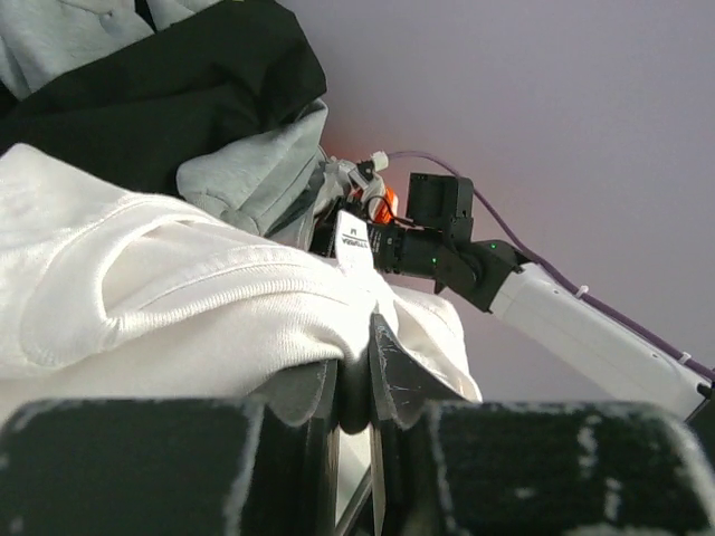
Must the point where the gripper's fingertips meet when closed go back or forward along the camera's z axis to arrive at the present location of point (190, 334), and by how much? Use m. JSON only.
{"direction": "back", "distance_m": 0.044}

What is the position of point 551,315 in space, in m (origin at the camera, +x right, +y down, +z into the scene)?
(0.173, 0.040, 0.397)

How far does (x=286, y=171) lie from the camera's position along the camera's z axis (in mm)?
465

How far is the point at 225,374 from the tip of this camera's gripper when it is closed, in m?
0.058

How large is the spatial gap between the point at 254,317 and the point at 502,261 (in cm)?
35.1

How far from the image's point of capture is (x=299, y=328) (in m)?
0.102

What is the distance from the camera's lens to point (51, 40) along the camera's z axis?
1.174ft

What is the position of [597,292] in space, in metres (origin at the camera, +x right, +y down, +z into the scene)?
(0.326, 0.028, 0.600)

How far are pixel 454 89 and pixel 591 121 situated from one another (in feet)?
0.562

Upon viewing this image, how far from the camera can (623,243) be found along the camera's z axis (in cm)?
56.0

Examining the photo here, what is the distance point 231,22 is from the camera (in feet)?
1.230

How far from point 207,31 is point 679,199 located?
1.763 feet

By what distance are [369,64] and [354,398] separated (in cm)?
58.5

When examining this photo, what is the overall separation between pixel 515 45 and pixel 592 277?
1.043 feet

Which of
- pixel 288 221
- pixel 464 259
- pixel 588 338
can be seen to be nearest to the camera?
pixel 588 338

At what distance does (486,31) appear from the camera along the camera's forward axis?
518mm

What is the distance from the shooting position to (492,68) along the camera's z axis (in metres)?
0.534

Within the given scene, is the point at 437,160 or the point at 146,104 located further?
the point at 437,160

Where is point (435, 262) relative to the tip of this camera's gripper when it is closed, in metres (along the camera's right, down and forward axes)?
(0.080, -0.027, 0.313)

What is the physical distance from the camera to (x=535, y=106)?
0.533 metres

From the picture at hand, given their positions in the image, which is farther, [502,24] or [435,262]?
[502,24]

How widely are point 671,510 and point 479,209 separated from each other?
2.047 feet

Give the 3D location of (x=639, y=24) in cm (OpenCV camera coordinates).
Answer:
(29.1, -25.9, 45.2)

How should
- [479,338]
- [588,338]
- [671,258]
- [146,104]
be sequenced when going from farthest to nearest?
[479,338] → [671,258] → [588,338] → [146,104]

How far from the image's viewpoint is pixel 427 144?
617 millimetres

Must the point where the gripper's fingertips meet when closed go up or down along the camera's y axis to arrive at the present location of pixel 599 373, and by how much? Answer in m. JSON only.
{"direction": "down", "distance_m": 0.070}

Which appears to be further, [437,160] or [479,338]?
[479,338]
